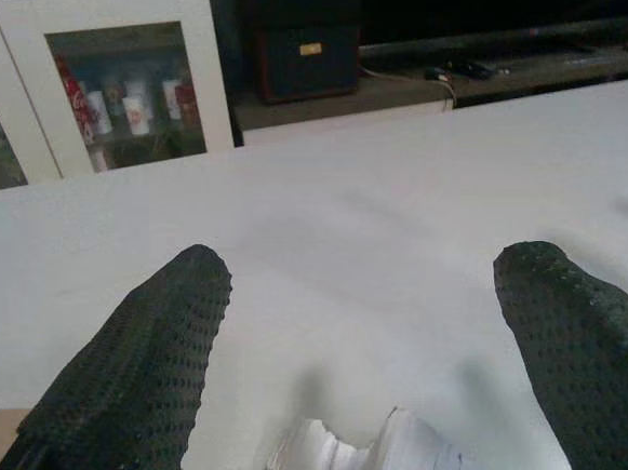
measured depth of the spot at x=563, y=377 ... 7 centimetres
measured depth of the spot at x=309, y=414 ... 19 centimetres
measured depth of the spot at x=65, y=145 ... 86 centimetres
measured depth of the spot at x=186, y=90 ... 91 centimetres
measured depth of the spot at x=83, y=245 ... 32 centimetres
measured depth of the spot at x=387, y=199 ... 34 centimetres
